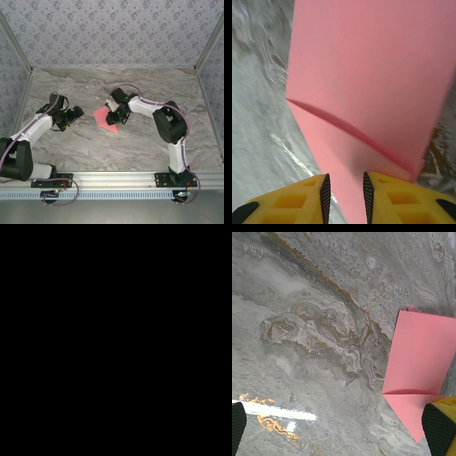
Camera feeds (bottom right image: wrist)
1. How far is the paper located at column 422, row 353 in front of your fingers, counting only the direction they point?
13.1 cm.
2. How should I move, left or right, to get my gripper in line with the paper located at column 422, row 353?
Right.
